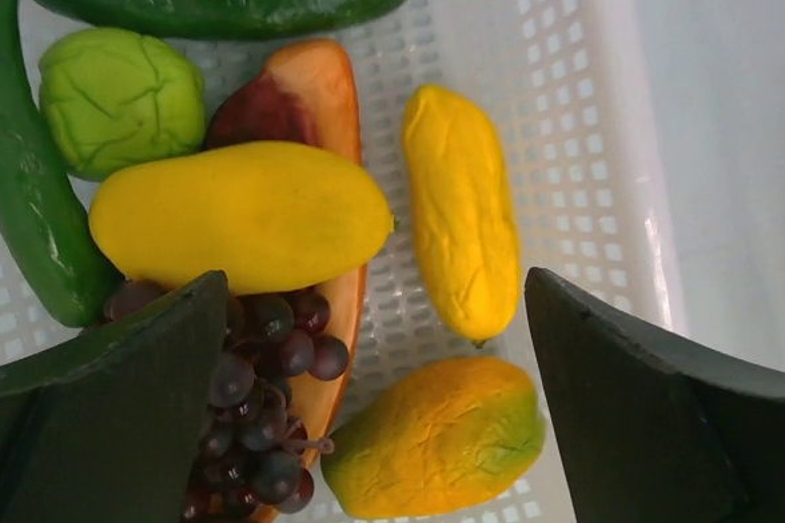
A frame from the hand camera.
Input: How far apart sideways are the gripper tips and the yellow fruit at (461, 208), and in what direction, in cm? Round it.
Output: right: 4cm
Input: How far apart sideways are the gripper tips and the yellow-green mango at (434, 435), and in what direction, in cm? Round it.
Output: right: 2cm
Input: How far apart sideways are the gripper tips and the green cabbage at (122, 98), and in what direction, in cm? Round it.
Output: left: 10cm
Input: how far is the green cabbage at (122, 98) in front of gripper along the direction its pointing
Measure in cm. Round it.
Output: 9cm
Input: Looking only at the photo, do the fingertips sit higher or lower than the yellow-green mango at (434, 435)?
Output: higher
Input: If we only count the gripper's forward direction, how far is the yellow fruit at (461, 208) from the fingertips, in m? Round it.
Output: 0.07m
